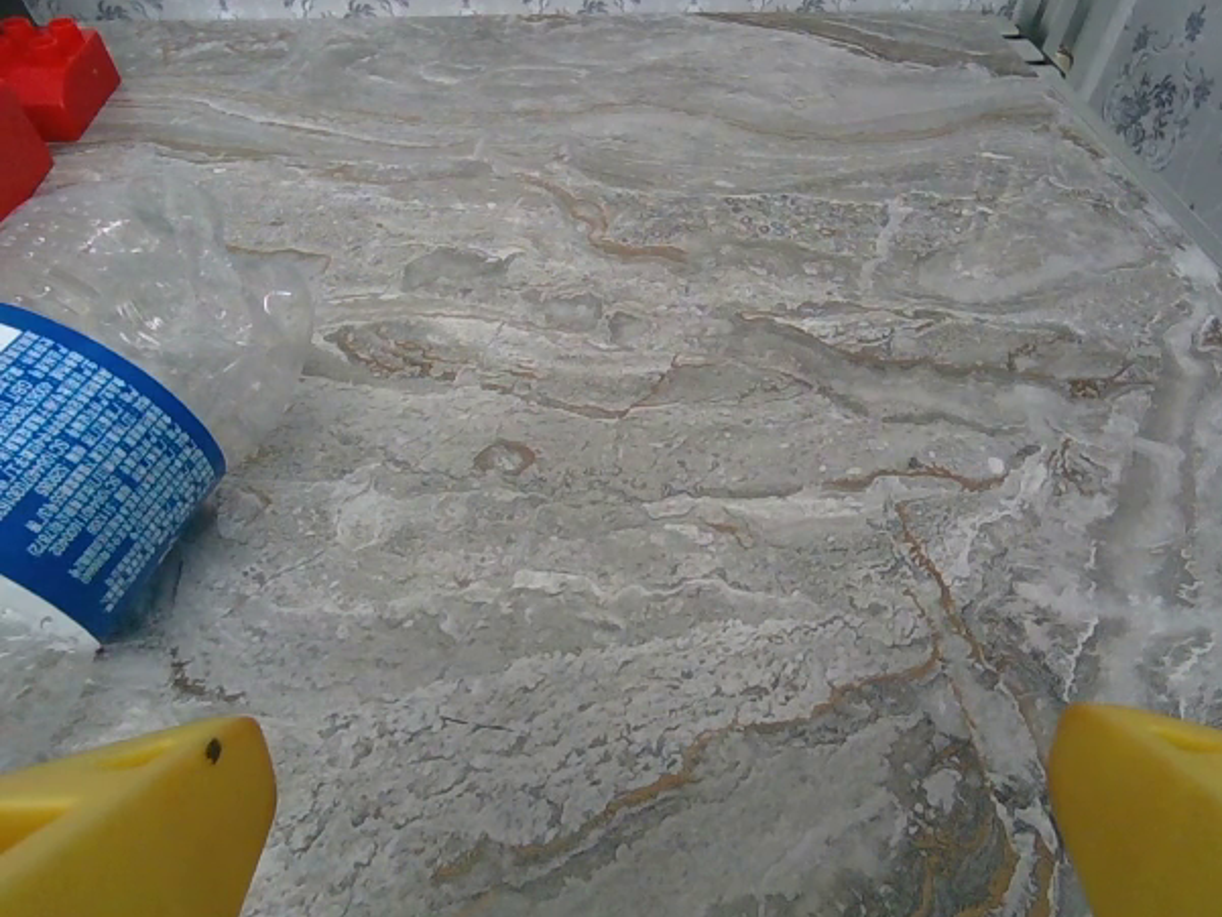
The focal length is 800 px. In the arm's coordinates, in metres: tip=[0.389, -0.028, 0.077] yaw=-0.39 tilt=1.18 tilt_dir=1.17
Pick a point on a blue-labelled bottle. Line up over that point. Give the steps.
Blue-labelled bottle: pixel (102, 450)
Where the gripper would land: (650, 884)
Error right in the picture ~ -0.097 m
Error up in the picture ~ 0.057 m
Picture right, in the arm's axes = (cos(yaw), sin(yaw)) = (cos(-0.39), sin(-0.39)) = (0.925, -0.380)
Picture up, in the arm's axes = (-sin(yaw), cos(yaw)) = (0.380, 0.925)
Move = error right * picture right + error up * picture up = -0.097 * (0.925, -0.380) + 0.057 * (0.380, 0.925) = (-0.068, 0.090) m
Goal = tip + move = (0.389, -0.028) + (-0.068, 0.090) = (0.321, 0.062) m
Length of the move = sqrt((-0.068)**2 + 0.090**2) = 0.113 m
Lined up before the move (within 0.02 m)? 0.113 >= 0.02, so no
